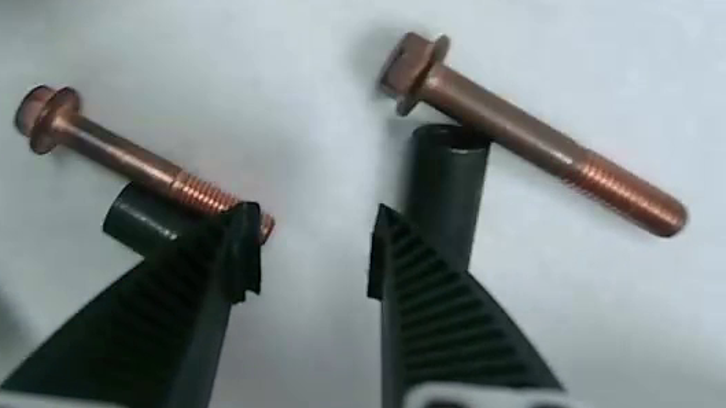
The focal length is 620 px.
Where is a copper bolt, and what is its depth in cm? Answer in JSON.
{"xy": [416, 74], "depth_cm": 13.8}
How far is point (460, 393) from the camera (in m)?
0.08
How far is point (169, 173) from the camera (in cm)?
16.5
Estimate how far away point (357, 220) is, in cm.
16.2
